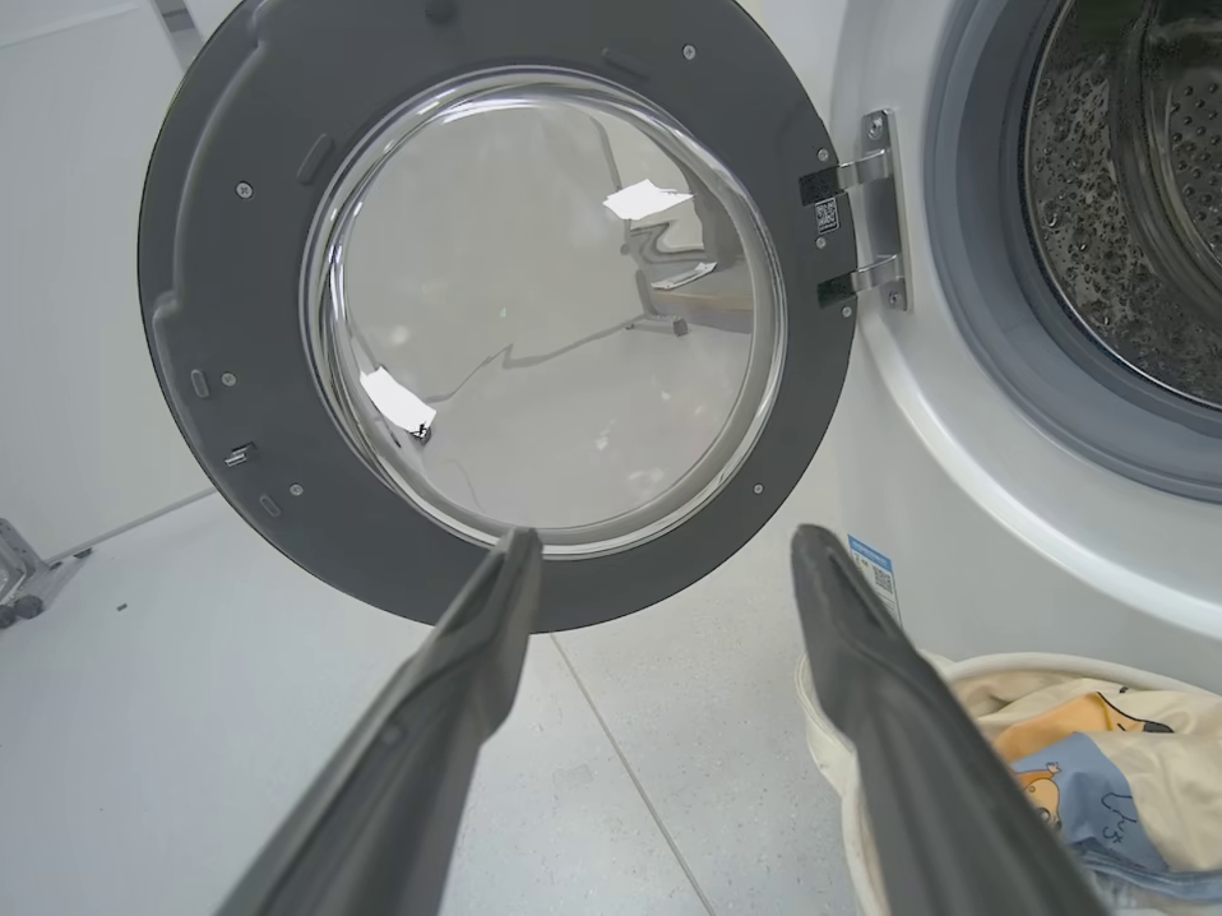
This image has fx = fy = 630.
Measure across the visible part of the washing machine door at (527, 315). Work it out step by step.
Real size: about 45.8 cm
Endpoints: (142, 315), (857, 315)
Apparent size = 857 - 142 = 715 px
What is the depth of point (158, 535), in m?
1.881
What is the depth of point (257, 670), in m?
1.066
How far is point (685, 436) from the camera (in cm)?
47.1
